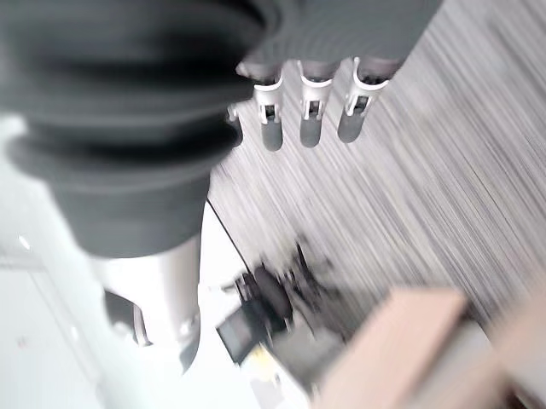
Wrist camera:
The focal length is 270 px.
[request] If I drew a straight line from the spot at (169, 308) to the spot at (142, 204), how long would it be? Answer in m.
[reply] Approx. 0.07 meters
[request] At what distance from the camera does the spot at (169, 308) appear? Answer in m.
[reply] Approx. 0.13 meters
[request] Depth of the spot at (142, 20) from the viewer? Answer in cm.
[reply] Approx. 5 centimeters
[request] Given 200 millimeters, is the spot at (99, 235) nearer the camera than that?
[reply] Yes
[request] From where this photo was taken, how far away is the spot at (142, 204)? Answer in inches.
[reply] Approx. 3 inches
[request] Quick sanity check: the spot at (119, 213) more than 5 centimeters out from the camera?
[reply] Yes
